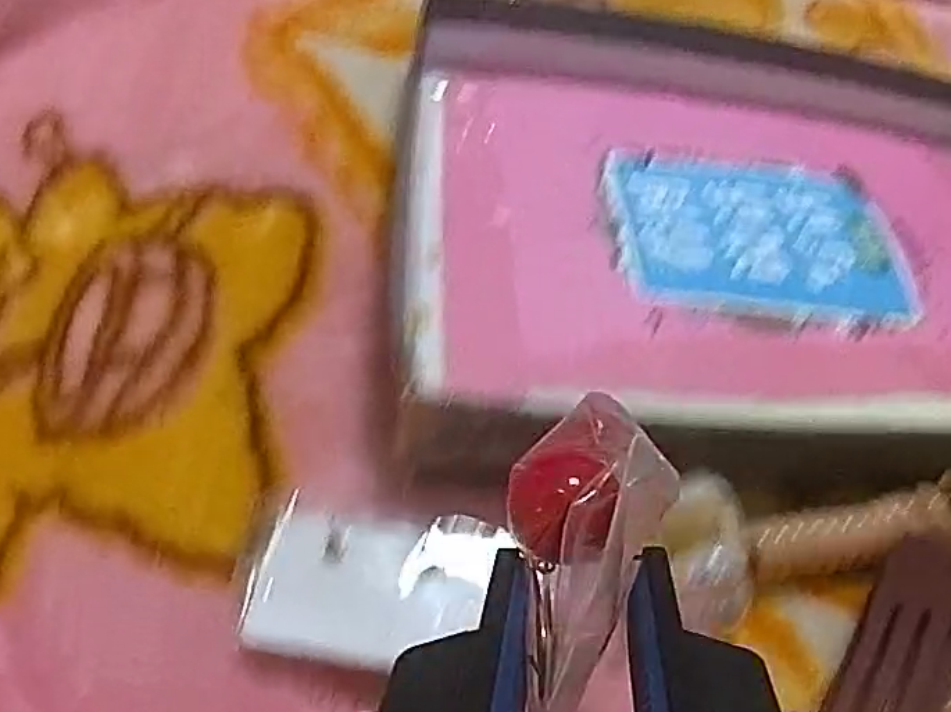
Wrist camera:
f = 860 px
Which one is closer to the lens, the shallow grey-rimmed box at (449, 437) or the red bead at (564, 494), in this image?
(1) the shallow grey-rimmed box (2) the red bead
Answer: (2) the red bead
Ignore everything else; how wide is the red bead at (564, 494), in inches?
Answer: 0.6in
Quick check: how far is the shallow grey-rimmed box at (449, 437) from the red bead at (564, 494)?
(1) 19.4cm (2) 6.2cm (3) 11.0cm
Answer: (3) 11.0cm
